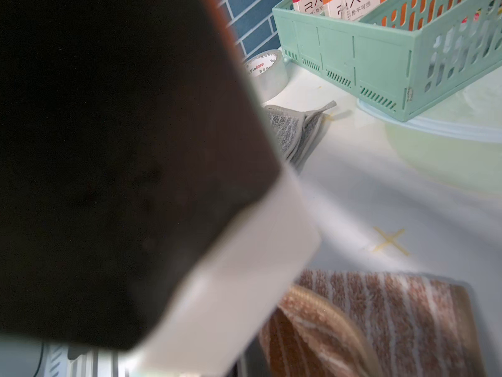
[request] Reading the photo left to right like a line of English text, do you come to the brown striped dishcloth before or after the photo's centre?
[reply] after
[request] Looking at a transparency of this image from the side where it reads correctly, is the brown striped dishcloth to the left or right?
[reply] right
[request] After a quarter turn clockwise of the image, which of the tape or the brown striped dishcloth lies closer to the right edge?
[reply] the tape
